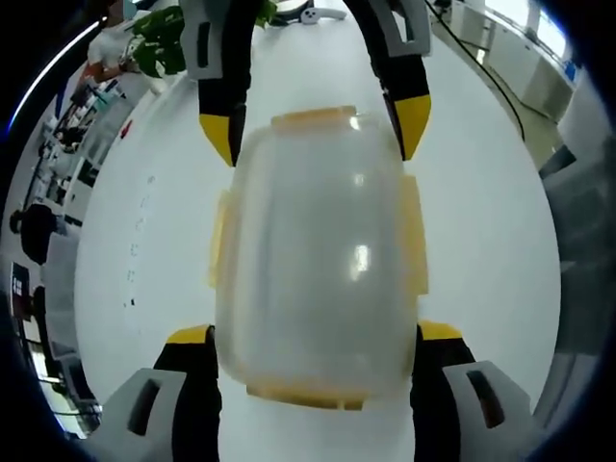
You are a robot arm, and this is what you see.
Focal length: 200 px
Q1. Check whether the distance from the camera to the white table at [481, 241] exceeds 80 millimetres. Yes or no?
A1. Yes

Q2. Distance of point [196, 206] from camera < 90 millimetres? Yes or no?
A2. No

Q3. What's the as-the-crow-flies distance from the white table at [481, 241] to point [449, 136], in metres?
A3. Approximately 0.123 metres

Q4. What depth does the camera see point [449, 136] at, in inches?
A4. Approximately 7.0 inches

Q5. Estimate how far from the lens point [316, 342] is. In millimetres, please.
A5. Approximately 123 millimetres

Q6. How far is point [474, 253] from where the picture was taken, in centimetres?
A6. Approximately 14.1 centimetres

